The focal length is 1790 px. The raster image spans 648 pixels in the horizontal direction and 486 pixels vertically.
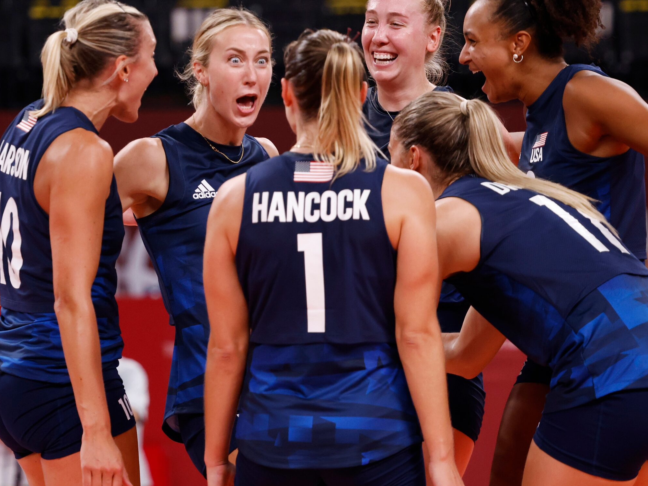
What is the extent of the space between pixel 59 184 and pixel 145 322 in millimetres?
6107

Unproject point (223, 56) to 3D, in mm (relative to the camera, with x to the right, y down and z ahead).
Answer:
(-340, -631, 6064)

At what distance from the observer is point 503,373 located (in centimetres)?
964

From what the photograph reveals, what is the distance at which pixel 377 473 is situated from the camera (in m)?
4.51

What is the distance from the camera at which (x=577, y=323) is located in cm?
484

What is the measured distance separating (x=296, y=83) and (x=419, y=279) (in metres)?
0.64

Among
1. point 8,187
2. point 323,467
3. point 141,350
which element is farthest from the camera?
point 141,350

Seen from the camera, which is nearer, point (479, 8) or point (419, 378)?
point (419, 378)

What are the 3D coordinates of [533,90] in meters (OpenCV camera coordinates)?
(0.72, -0.53, 6.16)

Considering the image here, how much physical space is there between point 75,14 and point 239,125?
0.87 m

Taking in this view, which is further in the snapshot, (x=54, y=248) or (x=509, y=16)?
(x=509, y=16)

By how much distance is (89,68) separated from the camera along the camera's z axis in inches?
210

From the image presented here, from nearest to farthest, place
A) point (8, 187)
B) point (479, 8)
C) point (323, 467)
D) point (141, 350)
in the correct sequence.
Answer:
point (323, 467) < point (8, 187) < point (479, 8) < point (141, 350)

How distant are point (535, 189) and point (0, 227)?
1.60 meters

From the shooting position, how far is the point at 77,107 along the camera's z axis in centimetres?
535

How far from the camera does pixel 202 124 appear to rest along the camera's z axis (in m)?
6.15

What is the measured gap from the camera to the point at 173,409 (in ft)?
19.4

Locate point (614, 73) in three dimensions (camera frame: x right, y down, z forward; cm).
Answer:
(309, -181, 1905)

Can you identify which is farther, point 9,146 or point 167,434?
point 167,434

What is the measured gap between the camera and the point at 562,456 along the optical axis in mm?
4860

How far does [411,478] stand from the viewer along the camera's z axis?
460cm

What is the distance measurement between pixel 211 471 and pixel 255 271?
722mm

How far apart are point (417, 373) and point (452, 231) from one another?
59 centimetres
